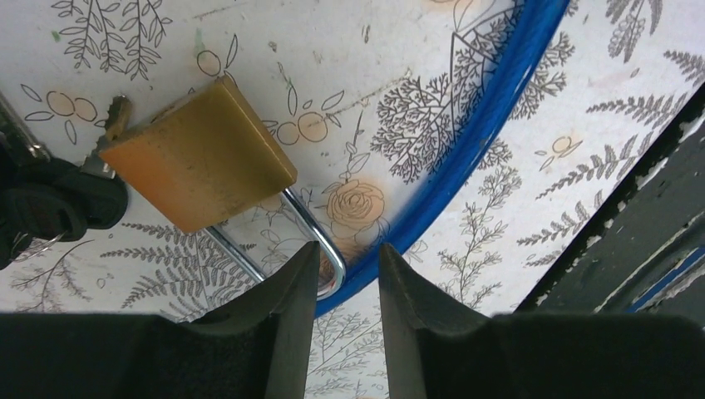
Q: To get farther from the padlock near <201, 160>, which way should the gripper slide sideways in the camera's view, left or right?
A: right
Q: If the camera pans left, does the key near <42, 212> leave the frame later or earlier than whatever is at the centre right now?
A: later
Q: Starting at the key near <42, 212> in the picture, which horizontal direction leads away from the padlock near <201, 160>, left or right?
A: left
